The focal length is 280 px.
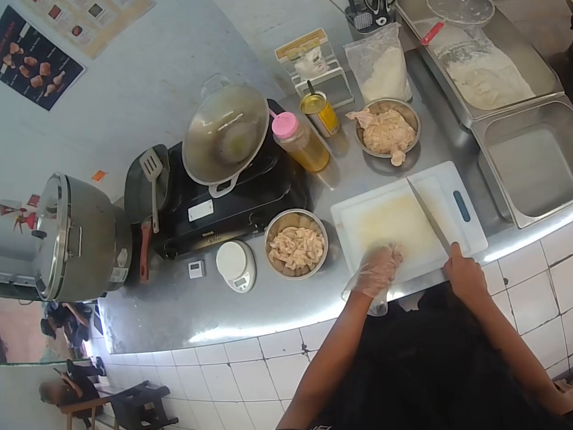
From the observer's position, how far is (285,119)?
1.951 ft

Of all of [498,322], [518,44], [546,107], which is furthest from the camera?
[518,44]

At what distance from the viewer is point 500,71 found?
556 millimetres

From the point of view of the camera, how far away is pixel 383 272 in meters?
0.54

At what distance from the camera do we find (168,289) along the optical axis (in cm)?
93.8

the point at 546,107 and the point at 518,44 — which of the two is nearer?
the point at 546,107

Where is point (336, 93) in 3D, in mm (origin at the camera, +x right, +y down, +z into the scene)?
(169, -445, 953)

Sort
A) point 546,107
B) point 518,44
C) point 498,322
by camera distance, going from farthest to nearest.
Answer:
point 518,44
point 546,107
point 498,322

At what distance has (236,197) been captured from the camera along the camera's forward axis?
2.575 feet

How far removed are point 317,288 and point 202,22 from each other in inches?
33.56

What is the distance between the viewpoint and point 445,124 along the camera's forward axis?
2.487ft

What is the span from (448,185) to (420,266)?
217mm

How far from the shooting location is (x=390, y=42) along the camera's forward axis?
1.835ft

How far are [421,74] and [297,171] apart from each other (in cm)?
55.2

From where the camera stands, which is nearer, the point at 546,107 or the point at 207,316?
the point at 546,107

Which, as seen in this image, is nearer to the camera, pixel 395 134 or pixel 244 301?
pixel 395 134

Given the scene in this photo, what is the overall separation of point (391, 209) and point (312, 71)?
40.2 centimetres

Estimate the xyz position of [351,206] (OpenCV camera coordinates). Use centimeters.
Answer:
(16.5, -2.3, 70.6)

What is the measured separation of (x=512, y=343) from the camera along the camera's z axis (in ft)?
1.07

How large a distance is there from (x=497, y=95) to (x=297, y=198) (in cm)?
63.6

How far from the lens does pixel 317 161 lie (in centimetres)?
74.3

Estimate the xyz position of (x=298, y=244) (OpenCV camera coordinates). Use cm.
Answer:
(2.9, 7.5, 72.3)

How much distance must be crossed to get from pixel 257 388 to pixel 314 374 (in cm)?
152.8
